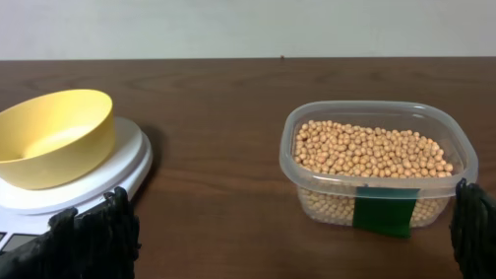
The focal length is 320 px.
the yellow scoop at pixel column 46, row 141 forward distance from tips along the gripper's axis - 0.222 m
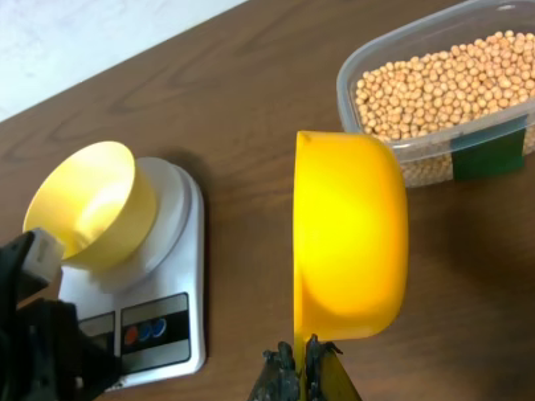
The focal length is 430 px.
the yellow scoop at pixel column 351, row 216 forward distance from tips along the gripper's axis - 0.024 m
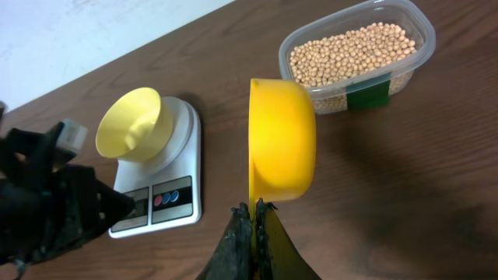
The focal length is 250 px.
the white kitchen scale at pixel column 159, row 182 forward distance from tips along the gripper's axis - 0.234 m
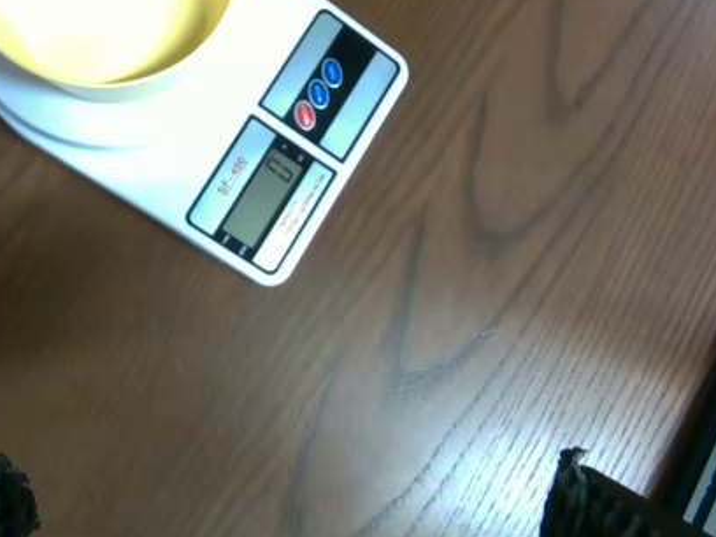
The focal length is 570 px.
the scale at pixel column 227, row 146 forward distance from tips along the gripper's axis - 0.231 m
